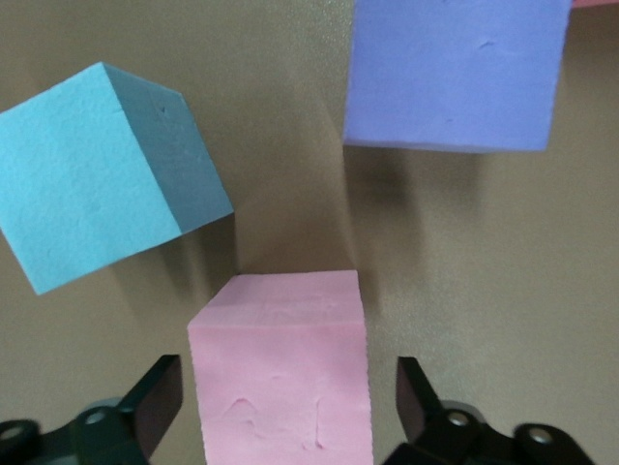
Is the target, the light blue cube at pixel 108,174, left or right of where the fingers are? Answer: From what I can see, left.
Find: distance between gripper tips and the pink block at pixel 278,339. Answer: Close to 1.8 in.
